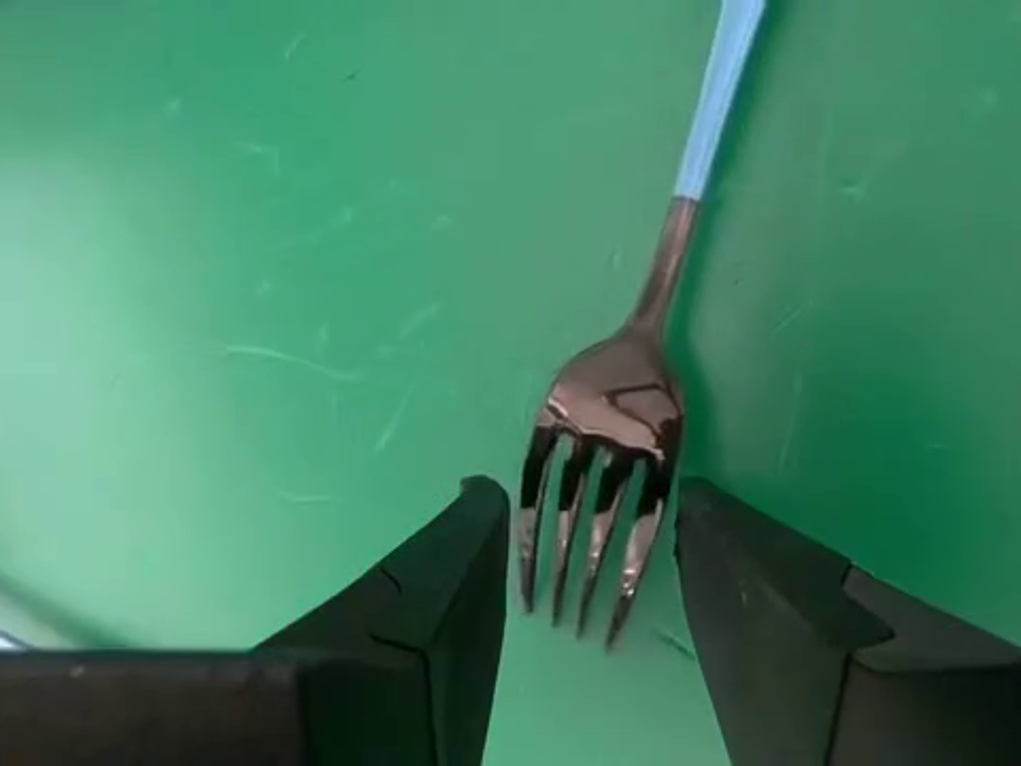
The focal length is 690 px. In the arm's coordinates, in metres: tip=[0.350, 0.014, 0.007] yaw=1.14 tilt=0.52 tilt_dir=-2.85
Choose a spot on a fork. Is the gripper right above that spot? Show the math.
Fork: pixel (611, 479)
Going straight down, the gripper lands at: (609, 507)
Offset right in the picture ≈ 0.001 m
Offset up in the picture ≈ 0.004 m
Picture right, in the arm's axes = (cos(yaw), sin(yaw)) = (cos(1.14), sin(1.14)) = (0.418, 0.909)
Picture up, in the arm's axes = (-sin(yaw), cos(yaw)) = (-0.909, 0.418)
Move = offset right × picture right + offset up × picture up = 0.001 × (0.418, 0.909) + 0.004 × (-0.909, 0.418) = (-0.003, 0.003) m
Goal = tip + move = (0.350, 0.014) + (-0.003, 0.003) = (0.347, 0.017) m
Distance to move = √((-0.003)² + 0.003²) = 0.004 m
Lined up (within 0.02 m)? 0.004 < 0.02, so yes
